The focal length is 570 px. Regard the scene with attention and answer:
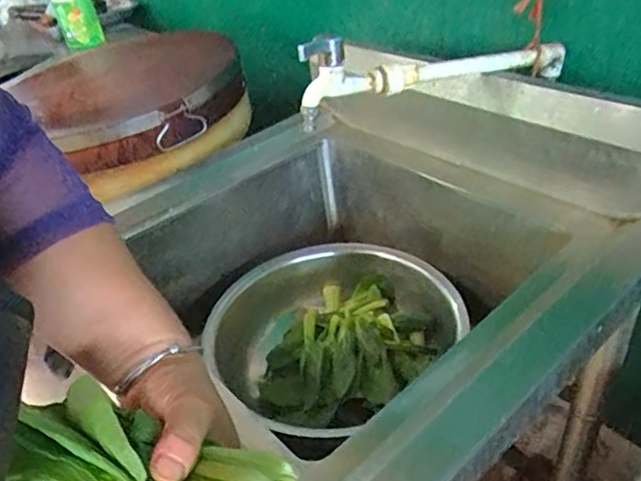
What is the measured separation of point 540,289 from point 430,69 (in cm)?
31.5

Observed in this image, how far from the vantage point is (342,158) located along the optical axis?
897 millimetres

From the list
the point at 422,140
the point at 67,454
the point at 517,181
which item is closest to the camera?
the point at 67,454

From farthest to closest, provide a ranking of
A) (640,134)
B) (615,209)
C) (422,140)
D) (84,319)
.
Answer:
(422,140) > (615,209) > (640,134) > (84,319)

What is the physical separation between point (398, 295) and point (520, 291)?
288 mm

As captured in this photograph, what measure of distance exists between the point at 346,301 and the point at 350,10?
54.3cm

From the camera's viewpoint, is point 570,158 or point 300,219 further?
point 300,219

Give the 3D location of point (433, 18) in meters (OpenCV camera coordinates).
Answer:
(0.170, -0.336, 0.864)

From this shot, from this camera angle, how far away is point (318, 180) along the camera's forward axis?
912 millimetres

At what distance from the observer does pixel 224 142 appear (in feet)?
2.962

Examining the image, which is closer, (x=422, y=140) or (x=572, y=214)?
(x=572, y=214)

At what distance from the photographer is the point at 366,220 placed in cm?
91.9

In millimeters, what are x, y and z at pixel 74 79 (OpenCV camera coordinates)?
(-580, -379, 1341)

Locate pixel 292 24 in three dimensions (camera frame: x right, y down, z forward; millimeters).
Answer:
(-57, -445, 1176)

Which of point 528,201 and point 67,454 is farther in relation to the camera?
point 528,201

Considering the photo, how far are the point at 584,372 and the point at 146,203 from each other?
616 mm

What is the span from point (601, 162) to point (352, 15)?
58.2 centimetres

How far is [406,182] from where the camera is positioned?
32.27 inches

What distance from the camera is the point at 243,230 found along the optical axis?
0.891 meters

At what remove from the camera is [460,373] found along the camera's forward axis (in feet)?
1.648

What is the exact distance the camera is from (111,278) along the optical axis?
0.401 meters

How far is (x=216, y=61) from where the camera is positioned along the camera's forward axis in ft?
3.480

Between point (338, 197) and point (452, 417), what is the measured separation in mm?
530
